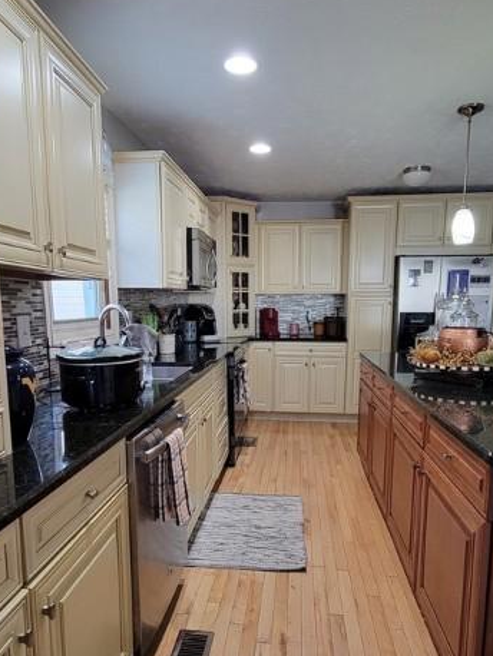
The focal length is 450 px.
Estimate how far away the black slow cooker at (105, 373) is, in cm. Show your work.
Endpoints: (59, 376), (143, 376)
Real size ≈ 30.4 cm
Size in pixels = 143 - 59 = 84 px
Distance from the camera = focal length · real size / size in pixels = 450 · 30.4 / 84 = 162.9 cm
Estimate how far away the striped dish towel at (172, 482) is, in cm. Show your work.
Endpoints: (172, 430), (180, 526)
Real size ≈ 38.2 cm
Size in pixels = √((180 - 172)² + (526 - 430)²) = 96 px
Distance from the camera = focal length · real size / size in pixels = 450 · 38.2 / 96 = 179.1 cm
